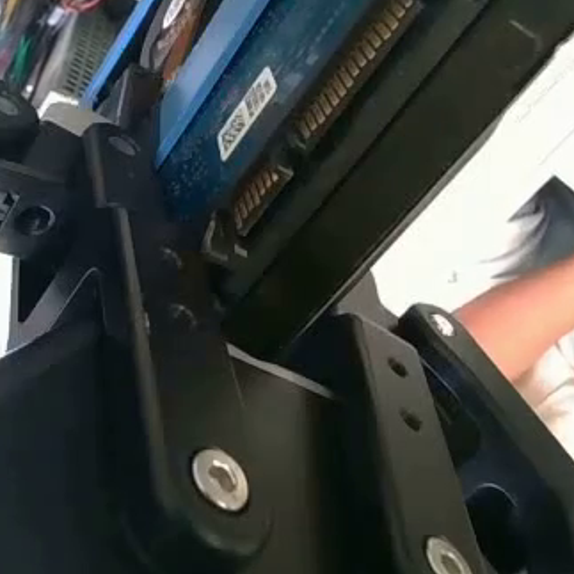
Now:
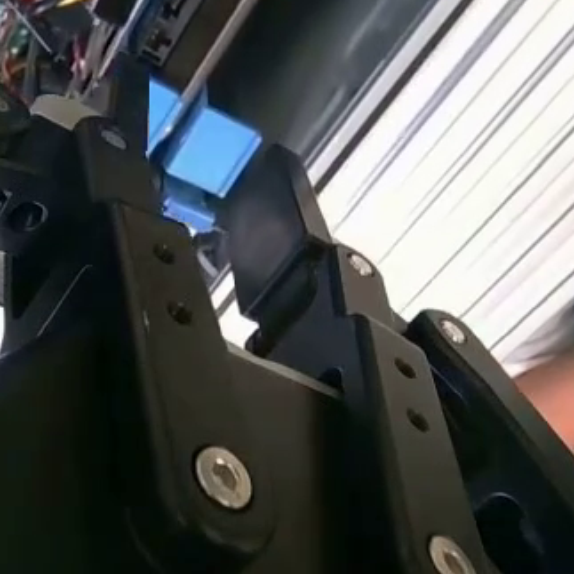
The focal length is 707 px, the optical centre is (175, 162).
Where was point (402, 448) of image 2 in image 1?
on the gripper
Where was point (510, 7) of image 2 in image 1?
out of view
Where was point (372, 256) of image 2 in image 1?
hidden
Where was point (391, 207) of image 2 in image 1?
hidden
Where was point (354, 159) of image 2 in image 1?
hidden
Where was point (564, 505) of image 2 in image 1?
on the gripper
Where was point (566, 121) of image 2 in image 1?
hidden
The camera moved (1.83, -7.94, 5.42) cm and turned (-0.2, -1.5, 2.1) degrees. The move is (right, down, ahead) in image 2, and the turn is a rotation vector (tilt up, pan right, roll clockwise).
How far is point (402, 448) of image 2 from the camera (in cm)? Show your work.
Same point in image 1: it moves with the camera, so can't triangulate
Depth by eye ≈ 8.1 cm
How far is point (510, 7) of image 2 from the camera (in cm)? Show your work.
Same point in image 1: out of view, so can't triangulate
Depth by eye ≈ 35.7 cm
